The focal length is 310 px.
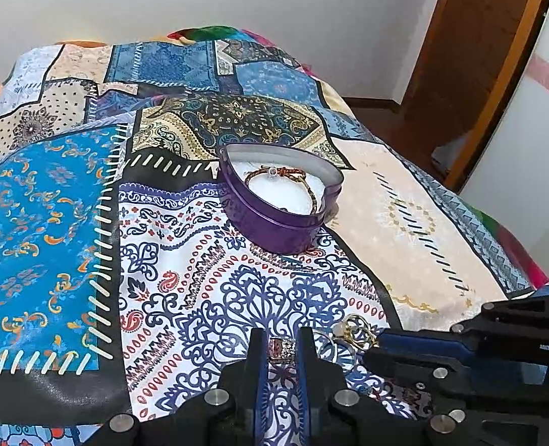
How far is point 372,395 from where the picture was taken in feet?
0.448

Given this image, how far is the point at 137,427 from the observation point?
0.193 ft

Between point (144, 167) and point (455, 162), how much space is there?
130.4 cm

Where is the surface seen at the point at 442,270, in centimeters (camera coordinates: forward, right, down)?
(24.0, 14.7, 3.8)

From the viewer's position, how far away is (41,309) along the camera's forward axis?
0.442ft

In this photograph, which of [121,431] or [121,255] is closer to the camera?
[121,431]

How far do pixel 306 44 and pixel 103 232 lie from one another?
173.4 centimetres

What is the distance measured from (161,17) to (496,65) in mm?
1754

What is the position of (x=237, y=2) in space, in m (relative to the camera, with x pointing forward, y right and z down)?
(1.217, -0.181, -1.079)

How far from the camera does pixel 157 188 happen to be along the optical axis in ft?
0.778

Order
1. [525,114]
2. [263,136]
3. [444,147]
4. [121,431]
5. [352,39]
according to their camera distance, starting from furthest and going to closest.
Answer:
[352,39] > [444,147] > [525,114] > [263,136] > [121,431]

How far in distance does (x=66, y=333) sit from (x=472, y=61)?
82.84 inches

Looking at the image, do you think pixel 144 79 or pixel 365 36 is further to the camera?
pixel 365 36

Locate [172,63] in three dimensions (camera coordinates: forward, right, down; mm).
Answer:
(641, -240, -384)

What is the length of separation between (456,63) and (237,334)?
82.18 inches

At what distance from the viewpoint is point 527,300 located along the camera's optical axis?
13.6cm

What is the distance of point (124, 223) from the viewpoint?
0.202 meters

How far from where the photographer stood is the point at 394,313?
0.175 metres

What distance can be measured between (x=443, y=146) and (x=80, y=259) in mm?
1768

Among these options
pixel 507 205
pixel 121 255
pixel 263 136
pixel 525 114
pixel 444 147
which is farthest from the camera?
pixel 444 147

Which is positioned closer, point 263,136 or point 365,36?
point 263,136

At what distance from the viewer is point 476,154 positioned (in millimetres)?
1072

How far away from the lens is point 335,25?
151.9cm
